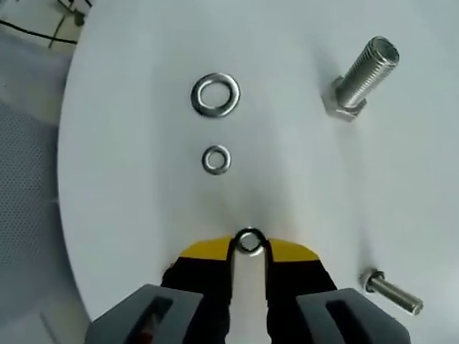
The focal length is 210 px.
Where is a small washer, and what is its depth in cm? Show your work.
Location: (217, 149)
Edges: (202, 160), (230, 160)
Apparent span = 230 - 202 = 28 px
Real span: about 1.8 cm
Distance = focal length * real span / apparent span = 210 * 1.8 / 28 = 13.5 cm
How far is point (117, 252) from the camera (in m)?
0.123
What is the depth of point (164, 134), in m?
0.142
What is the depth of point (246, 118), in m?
0.142
